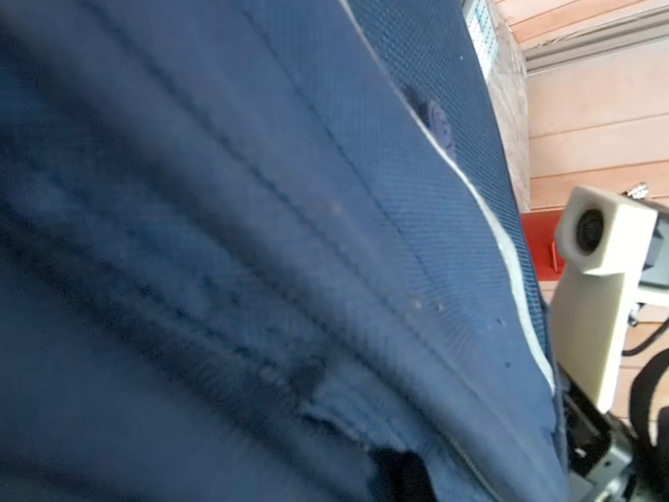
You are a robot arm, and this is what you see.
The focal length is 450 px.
| pixel (x=613, y=31) depth from viewpoint | 689 mm |
| distance between pixel (x=640, y=48) and pixel (x=615, y=215) | 717 mm |
| point-to-point distance pixel (x=655, y=175)–pixel (x=613, y=31) | 239 mm |
| pixel (x=361, y=458) distance from viewpoint | 85 mm |
| distance to pixel (x=564, y=153) minus distance to pixel (x=205, y=9) | 696 mm |
| pixel (x=615, y=215) vs pixel (x=640, y=48) nearer | pixel (x=615, y=215) |
| 3D distance between pixel (x=564, y=153) and pixel (x=205, y=9) | 827 mm |
| depth to pixel (x=655, y=175) | 664 mm |
